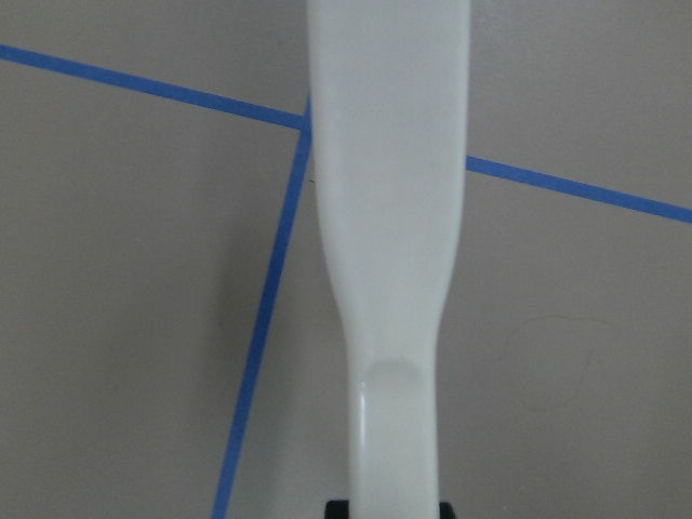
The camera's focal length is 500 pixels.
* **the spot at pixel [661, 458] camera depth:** 37 centimeters
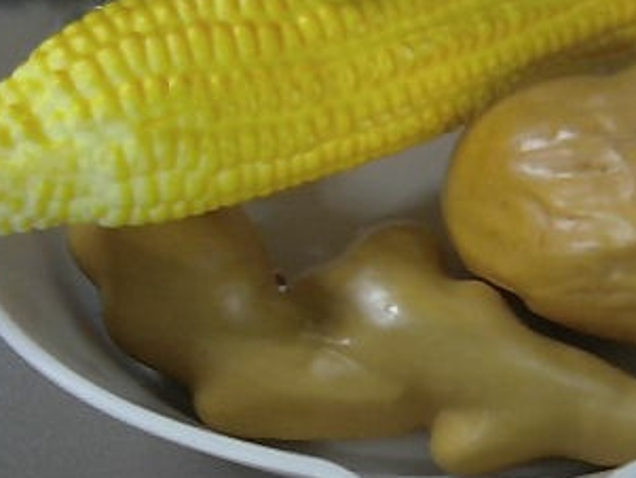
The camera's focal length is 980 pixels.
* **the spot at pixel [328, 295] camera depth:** 20 centimeters
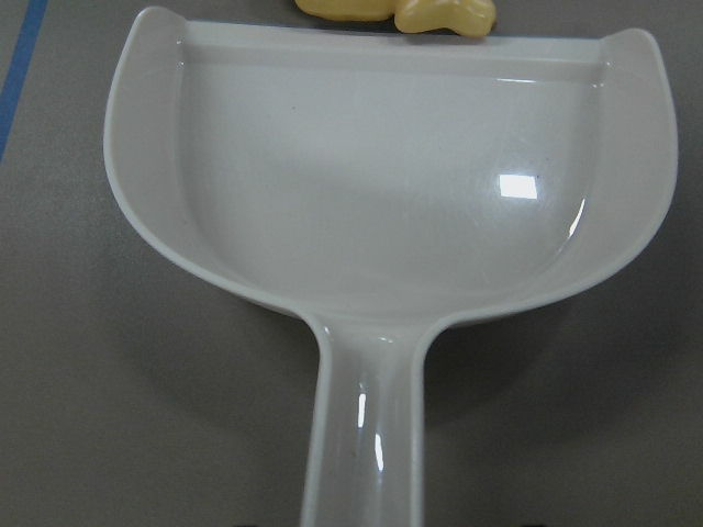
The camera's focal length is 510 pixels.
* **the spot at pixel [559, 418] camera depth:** 20 centimeters
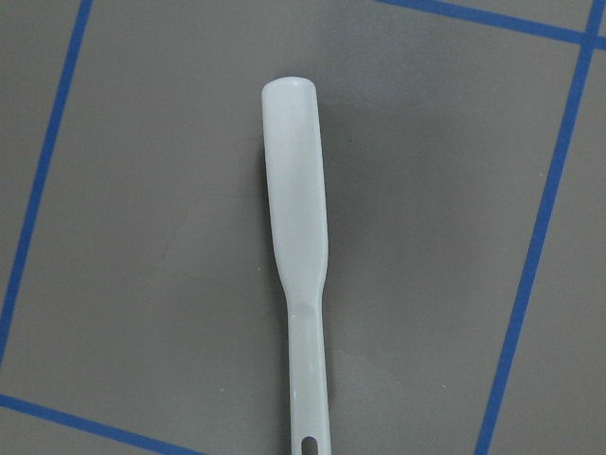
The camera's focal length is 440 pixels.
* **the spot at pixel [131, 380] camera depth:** 34 centimeters
